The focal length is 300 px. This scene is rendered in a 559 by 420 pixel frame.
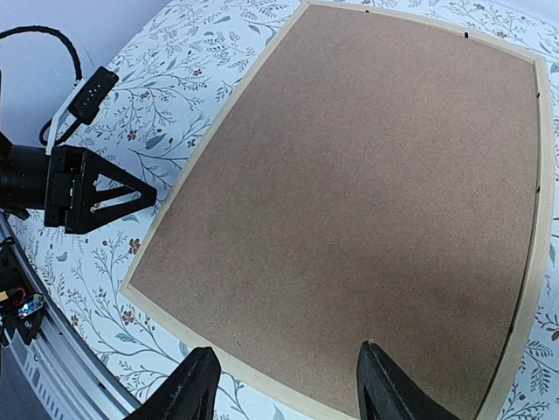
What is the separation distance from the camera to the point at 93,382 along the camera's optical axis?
0.245m

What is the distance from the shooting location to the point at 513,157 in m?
0.213

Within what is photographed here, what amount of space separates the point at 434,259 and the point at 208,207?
0.194 m

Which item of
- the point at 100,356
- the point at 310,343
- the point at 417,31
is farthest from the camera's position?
the point at 417,31

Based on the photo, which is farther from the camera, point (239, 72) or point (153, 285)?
point (239, 72)

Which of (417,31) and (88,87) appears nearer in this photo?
(88,87)

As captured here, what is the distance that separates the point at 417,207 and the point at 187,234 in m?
0.197

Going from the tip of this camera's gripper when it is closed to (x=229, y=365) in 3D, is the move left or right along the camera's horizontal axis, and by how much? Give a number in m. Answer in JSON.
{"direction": "left", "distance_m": 0.042}

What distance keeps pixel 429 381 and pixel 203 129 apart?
33.4 centimetres

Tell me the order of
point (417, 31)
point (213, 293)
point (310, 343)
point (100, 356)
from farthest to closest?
point (417, 31) → point (100, 356) → point (213, 293) → point (310, 343)

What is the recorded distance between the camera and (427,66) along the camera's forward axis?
27.1cm

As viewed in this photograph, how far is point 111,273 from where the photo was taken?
29.1 cm

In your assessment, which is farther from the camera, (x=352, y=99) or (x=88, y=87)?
(x=352, y=99)

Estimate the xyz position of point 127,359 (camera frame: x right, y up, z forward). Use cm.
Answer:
(-15.6, -15.3, 24.9)

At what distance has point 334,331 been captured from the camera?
20.1cm

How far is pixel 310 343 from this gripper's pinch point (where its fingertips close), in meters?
0.119

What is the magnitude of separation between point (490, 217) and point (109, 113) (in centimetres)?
51.3

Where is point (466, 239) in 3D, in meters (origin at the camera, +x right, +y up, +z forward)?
(0.145, -0.024, 0.202)

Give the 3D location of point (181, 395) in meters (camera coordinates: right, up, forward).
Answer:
(-0.026, -0.048, 0.063)

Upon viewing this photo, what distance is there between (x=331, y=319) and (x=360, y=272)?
0.041 metres

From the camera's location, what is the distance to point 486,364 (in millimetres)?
163

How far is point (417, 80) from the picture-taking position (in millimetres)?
266

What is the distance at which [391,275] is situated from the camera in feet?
0.678

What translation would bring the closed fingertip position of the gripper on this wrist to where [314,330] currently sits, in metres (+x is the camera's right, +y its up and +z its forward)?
(0.023, -0.036, 0.111)

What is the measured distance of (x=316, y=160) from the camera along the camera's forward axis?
0.839ft

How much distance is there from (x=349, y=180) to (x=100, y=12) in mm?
610

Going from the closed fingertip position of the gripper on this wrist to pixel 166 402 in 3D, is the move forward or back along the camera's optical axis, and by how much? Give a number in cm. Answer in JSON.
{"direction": "back", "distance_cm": 3.5}
